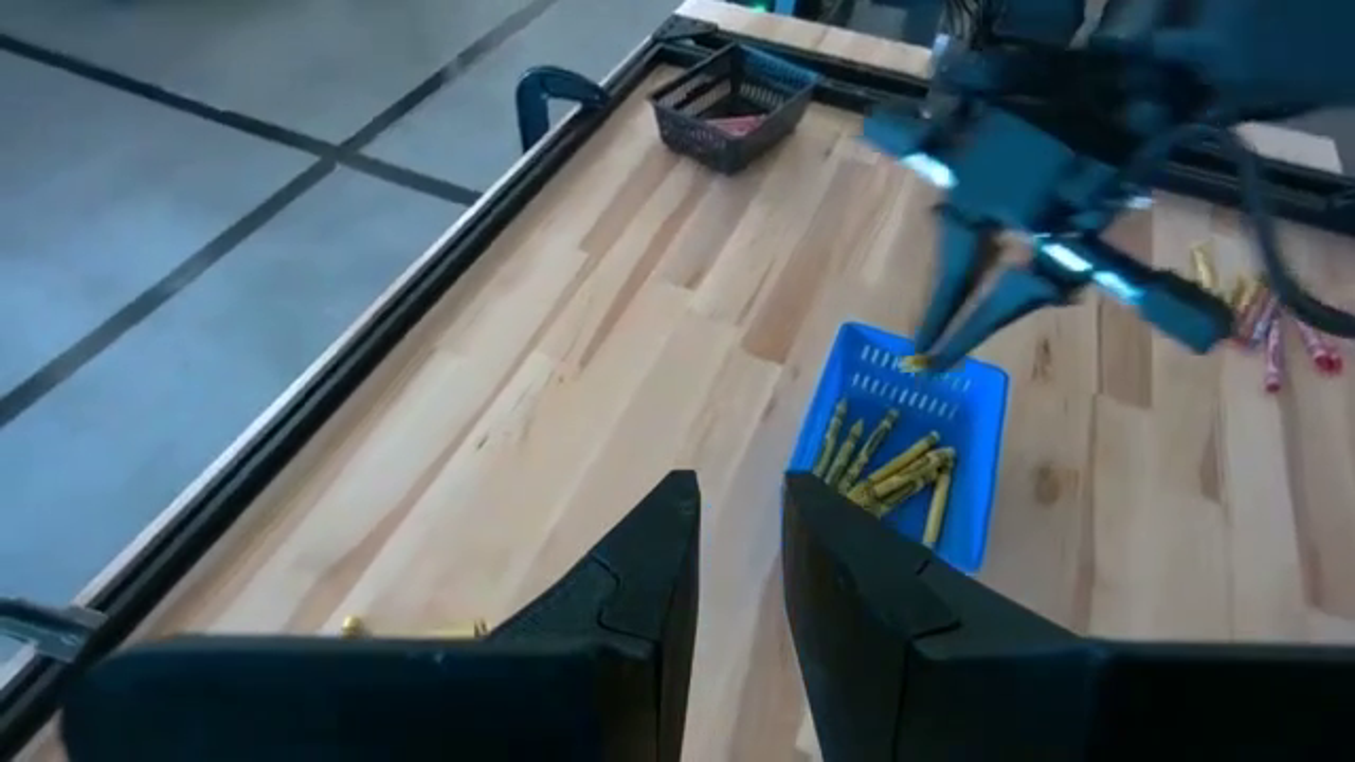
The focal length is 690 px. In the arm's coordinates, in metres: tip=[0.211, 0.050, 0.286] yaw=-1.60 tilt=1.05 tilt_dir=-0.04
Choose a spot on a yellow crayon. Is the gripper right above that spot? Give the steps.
Yellow crayon: pixel (839, 409)
Where the gripper would land: below the picture
Error right in the picture ~ 0.105 m
Error up in the picture ~ 0.248 m
Picture right, in the arm's axes = (cos(yaw), sin(yaw)) = (cos(-1.60), sin(-1.60)) = (-0.029, -1.000)
Picture up, in the arm's axes = (-sin(yaw), cos(yaw)) = (1.000, -0.029)
Move = error right * picture right + error up * picture up = 0.105 * (-0.029, -1.000) + 0.248 * (1.000, -0.029) = (0.245, -0.112) m
New position = tip + move = (0.211, 0.050) + (0.245, -0.112) = (0.456, -0.062) m
Distance to move = sqrt(0.245**2 + (-0.112)**2) = 0.269 m
Lined up (within 0.02 m)? 0.269 >= 0.02, so no
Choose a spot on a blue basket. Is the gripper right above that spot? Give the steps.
Blue basket: pixel (953, 403)
Where the gripper would land: below the picture
Error right in the picture ~ 0.182 m
Error up in the picture ~ 0.244 m
Picture right, in the arm's axes = (cos(yaw), sin(yaw)) = (cos(-1.60), sin(-1.60)) = (-0.029, -1.000)
Picture up, in the arm's axes = (-sin(yaw), cos(yaw)) = (1.000, -0.029)
Move = error right * picture right + error up * picture up = 0.182 * (-0.029, -1.000) + 0.244 * (1.000, -0.029) = (0.239, -0.189) m
New position = tip + move = (0.211, 0.050) + (0.239, -0.189) = (0.450, -0.139) m
Distance to move = sqrt(0.239**2 + (-0.189)**2) = 0.305 m
Lined up (within 0.02 m)? 0.305 >= 0.02, so no
